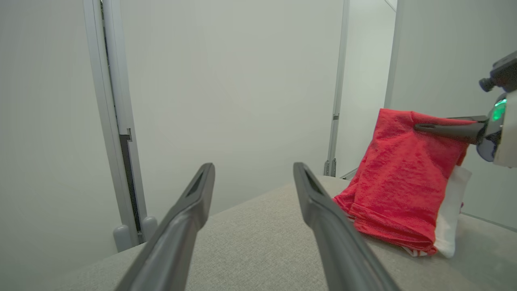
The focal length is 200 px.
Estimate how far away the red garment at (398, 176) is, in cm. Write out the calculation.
Physical size ≈ 19.9 cm
Edge pixels: (380, 239), (418, 113)
Size in the image = sqrt((418 - 380)^2 + (239 - 113)^2) = 132 px
Distance from the camera = focal length * physical size / size in the image = 200 * 19.9 / 132 = 30.2 cm
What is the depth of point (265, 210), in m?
0.39
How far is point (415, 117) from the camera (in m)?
0.30
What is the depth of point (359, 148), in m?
1.40
